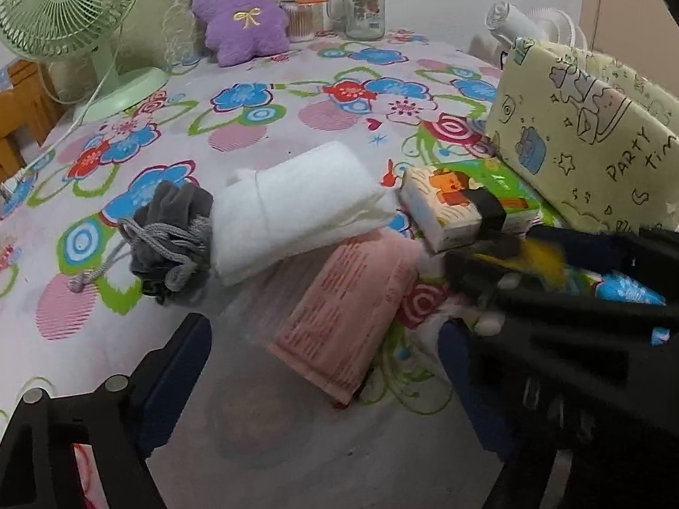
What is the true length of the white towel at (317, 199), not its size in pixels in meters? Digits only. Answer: 0.083
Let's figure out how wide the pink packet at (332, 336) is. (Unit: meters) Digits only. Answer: 0.039
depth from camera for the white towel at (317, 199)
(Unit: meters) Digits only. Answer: 0.152
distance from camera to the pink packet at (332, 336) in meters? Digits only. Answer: 0.129
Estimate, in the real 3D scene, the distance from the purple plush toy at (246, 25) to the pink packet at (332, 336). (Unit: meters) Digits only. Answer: 0.476
